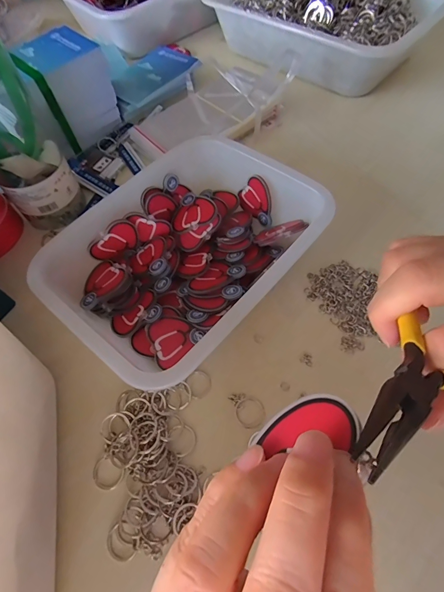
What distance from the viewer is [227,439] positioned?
0.28 m

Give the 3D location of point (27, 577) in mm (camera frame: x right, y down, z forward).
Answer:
(-112, 163, 195)

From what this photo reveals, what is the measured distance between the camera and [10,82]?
29.5 centimetres

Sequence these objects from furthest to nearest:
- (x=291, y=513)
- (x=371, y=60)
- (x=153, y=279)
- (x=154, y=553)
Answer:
(x=371, y=60)
(x=153, y=279)
(x=154, y=553)
(x=291, y=513)

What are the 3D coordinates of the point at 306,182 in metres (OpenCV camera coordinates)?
(0.082, -0.111, 0.329)

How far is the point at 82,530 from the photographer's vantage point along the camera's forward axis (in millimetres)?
245

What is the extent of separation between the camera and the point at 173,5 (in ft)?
1.78

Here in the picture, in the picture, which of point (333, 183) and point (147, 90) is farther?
point (147, 90)

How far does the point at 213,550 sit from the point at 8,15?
3.480 ft

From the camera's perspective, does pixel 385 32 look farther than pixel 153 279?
Yes

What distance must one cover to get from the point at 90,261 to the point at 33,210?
0.336ft

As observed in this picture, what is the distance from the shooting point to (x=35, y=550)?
0.683 feet

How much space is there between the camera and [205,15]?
56.9 centimetres

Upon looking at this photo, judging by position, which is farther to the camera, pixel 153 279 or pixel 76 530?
pixel 153 279

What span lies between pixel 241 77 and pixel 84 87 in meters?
0.21

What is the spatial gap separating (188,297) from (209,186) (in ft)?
0.51

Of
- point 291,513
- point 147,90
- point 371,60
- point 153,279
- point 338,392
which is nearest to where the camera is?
point 291,513

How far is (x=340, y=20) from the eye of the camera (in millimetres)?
457

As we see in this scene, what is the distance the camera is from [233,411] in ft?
0.94

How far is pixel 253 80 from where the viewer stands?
18.34 inches

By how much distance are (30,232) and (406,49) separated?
0.52 m

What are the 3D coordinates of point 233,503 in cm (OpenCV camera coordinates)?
(0.3, 6.0, 9.7)

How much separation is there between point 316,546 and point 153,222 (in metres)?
0.31
